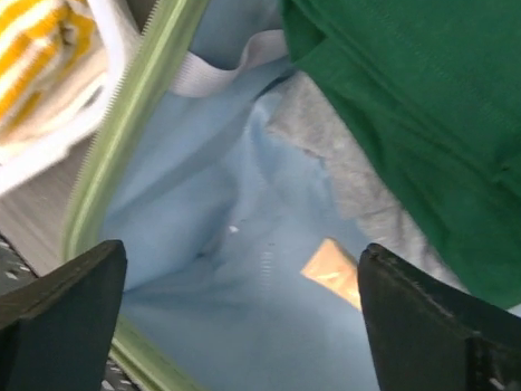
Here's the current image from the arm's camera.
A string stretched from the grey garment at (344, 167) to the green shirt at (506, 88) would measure 88 millimeters.
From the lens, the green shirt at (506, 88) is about 214 millimeters away.
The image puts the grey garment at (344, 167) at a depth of 269 millimeters.
